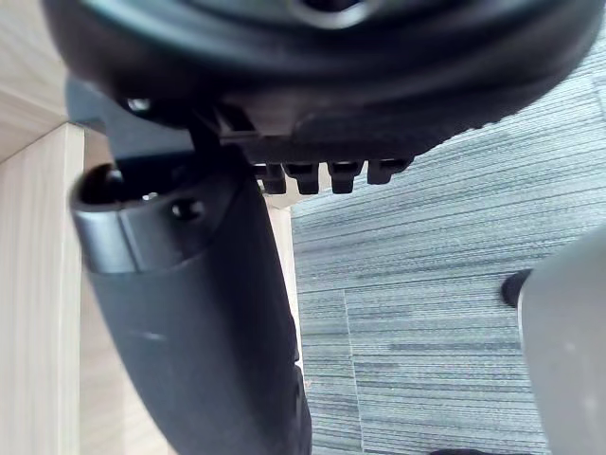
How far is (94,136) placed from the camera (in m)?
0.30

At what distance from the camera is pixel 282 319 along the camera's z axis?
0.07 metres

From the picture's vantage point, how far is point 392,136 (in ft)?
0.21

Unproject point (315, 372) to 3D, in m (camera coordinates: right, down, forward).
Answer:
(0.013, 0.300, 0.609)

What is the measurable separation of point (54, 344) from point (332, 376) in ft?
1.58

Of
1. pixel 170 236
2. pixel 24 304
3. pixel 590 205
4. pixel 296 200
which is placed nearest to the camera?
pixel 170 236

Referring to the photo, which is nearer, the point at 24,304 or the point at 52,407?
the point at 52,407

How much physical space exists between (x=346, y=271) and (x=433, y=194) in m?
0.23

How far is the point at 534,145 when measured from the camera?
1.603 ft

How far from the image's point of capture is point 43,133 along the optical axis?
28.2 centimetres

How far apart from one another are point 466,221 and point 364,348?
1.028 ft

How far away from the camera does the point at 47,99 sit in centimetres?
24.0

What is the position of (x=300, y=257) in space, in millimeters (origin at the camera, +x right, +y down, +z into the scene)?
(-20, 59, 655)

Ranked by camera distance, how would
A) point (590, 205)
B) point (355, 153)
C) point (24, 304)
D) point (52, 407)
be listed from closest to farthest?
point (355, 153)
point (52, 407)
point (24, 304)
point (590, 205)

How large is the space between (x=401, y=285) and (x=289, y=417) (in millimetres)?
515

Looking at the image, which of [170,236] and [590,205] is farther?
[590,205]

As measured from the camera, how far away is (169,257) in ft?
0.15

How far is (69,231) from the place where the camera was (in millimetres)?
269

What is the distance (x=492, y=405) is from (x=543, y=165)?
413mm

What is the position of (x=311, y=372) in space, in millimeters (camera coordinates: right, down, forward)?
(3, 302, 614)

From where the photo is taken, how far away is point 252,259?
0.06 metres

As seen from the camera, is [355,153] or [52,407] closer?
[355,153]
